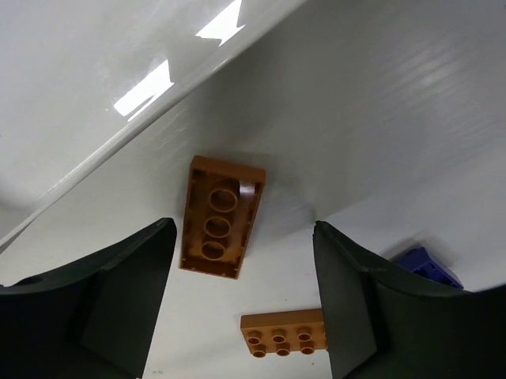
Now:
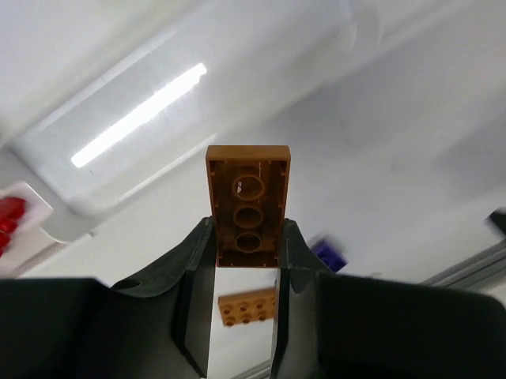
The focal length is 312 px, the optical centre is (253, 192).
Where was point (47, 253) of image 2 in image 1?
out of view
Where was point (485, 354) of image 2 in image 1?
on the gripper
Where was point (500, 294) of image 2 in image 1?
out of view
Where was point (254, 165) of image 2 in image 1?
moved
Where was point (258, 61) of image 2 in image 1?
out of view
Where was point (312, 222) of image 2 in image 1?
[401, 219]
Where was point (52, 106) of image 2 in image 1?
out of view
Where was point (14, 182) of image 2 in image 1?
out of view
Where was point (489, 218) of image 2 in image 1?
out of view
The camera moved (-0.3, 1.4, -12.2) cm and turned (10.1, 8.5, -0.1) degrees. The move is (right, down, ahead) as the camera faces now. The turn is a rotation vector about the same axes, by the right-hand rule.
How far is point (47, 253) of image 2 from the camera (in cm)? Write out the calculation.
Match in image 1: out of view, so can't triangulate
Depth ≈ 26.6 cm
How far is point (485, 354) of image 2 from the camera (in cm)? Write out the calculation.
Match in image 1: it moves with the camera, so can't triangulate
Depth ≈ 3.1 cm
